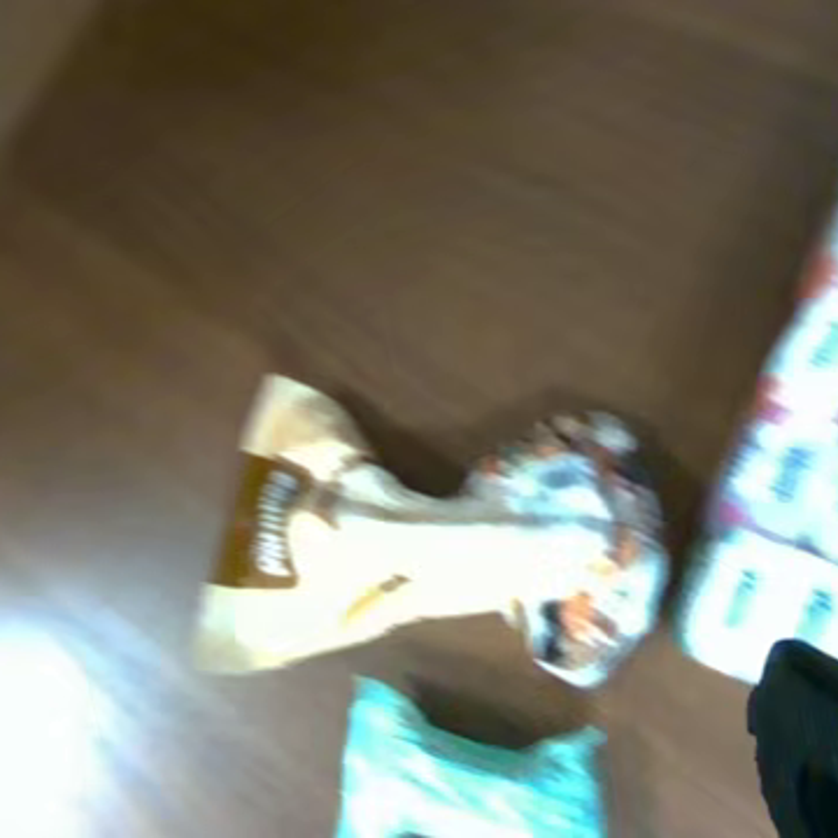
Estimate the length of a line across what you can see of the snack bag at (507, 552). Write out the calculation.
Real size ≈ 20.9 cm
Edges: (230, 521), (665, 570)
Size in the image = √((665 - 230)² + (570 - 521)²) = 438 px
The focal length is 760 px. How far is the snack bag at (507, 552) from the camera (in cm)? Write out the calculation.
Depth = focal length · real size / size in the image = 760 · 20.9 / 438 = 36.3 cm
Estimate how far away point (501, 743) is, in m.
0.360
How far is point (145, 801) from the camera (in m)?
0.400
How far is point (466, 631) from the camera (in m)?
0.377
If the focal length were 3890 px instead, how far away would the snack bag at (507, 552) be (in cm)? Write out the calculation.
Depth = focal length · real size / size in the image = 3890 · 20.9 / 438 = 185.6 cm
